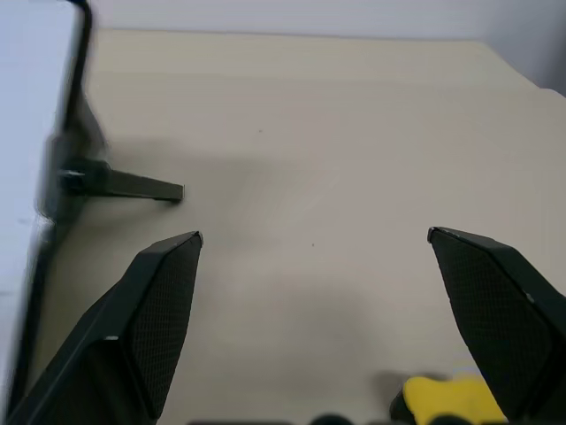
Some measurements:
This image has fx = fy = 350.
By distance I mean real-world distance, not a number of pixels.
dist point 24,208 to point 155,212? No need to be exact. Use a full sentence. The straight-line distance between point 24,208 and point 155,212 is 9 cm.
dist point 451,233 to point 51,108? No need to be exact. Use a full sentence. The straight-line distance between point 451,233 and point 51,108 is 15 cm.
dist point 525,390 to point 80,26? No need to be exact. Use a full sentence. The straight-line distance between point 525,390 and point 80,26 is 18 cm.
